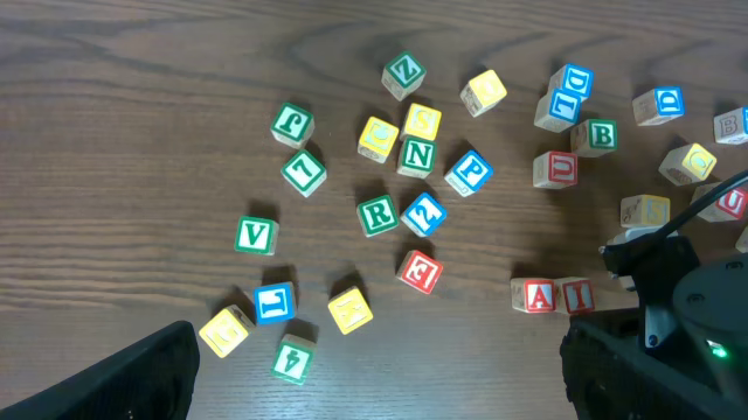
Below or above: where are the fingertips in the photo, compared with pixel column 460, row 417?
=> above
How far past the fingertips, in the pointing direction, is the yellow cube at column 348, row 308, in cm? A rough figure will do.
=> 19 cm
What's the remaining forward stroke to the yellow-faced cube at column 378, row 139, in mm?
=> 274 mm
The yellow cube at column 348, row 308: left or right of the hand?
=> left
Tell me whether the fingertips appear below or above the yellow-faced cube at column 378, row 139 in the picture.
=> below
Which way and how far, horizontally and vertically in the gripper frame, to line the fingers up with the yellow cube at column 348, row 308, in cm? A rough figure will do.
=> 2 cm to the left / 15 cm down
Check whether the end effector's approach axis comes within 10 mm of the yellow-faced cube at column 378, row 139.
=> nope
